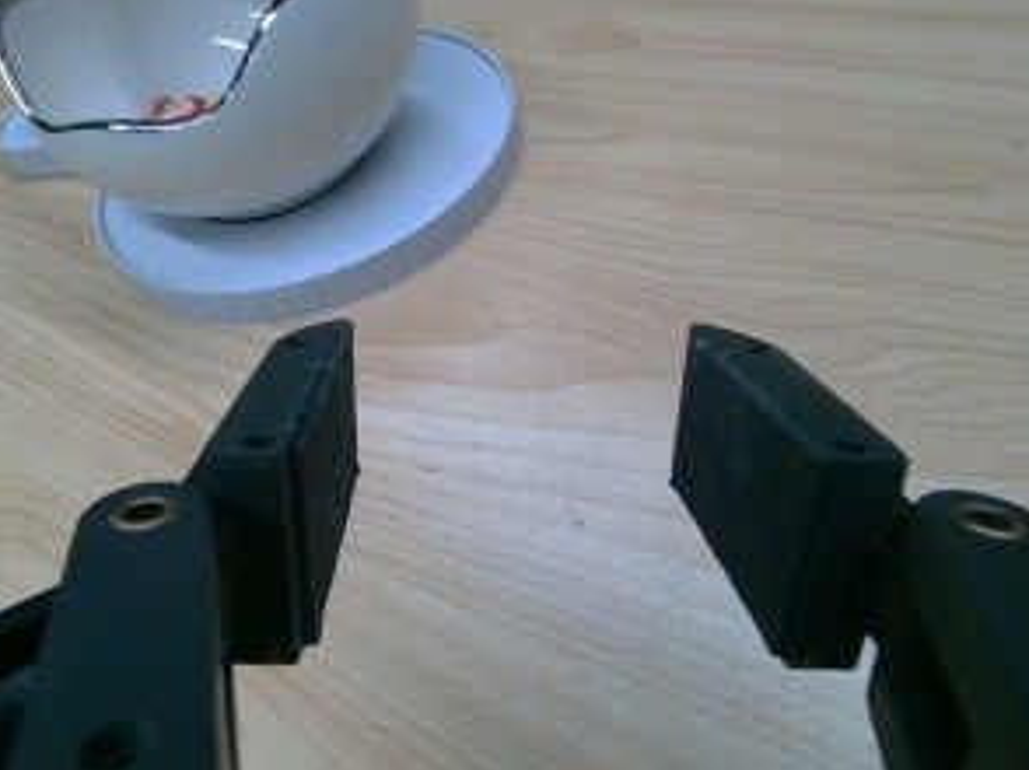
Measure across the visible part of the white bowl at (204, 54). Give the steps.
Physical span ~ 12.3 cm
Edges: (5, 78), (404, 78)
Span in pixels = 404 - 5 = 399 px
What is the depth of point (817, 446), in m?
0.07
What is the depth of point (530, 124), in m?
0.29
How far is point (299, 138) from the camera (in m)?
0.23
